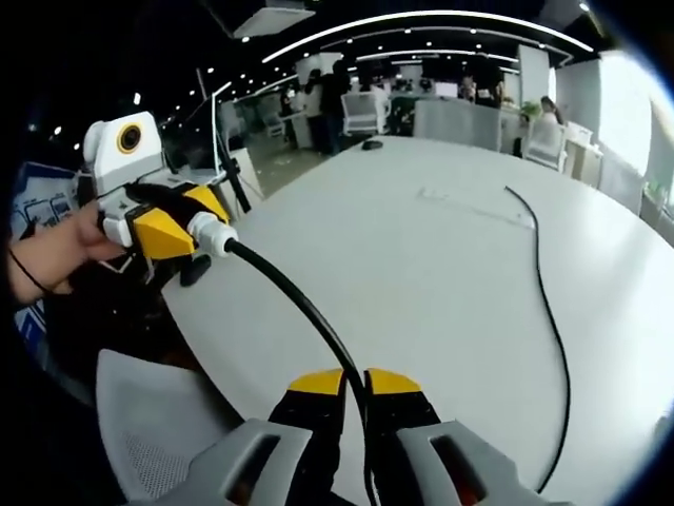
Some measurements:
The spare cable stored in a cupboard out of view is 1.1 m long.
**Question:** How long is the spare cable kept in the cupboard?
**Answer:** 1.1 m

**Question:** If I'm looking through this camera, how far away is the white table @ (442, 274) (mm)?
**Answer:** 337 mm

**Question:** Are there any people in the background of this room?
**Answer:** Yes, several people can be seen in the background.

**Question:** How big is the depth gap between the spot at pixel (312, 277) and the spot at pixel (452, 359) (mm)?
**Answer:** 145 mm

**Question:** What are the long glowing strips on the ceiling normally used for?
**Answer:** Lighting the room

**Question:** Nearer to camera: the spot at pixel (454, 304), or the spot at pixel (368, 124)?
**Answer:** the spot at pixel (454, 304)

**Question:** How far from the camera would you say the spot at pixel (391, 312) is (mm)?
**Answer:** 305 mm

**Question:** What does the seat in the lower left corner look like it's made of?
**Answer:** Light-coloured plastic

